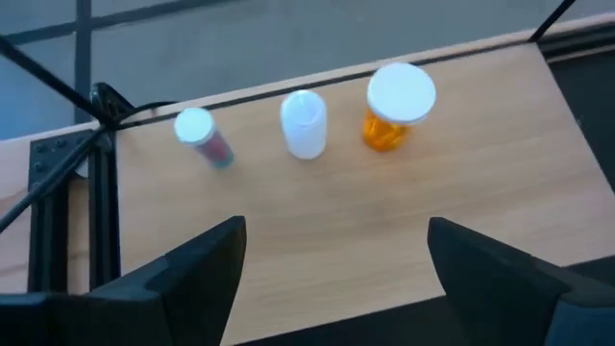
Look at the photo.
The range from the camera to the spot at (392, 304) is 23.4 centimeters.
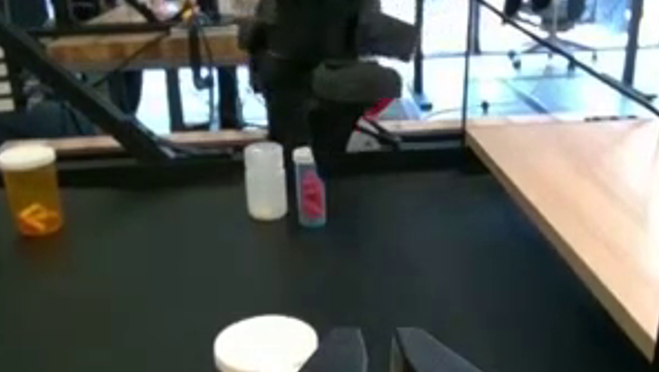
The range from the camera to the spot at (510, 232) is 59.8 centimeters.
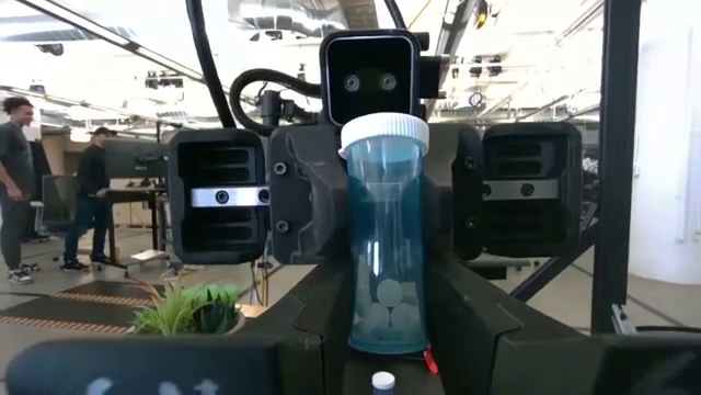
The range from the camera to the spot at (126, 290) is 335.6 centimeters.
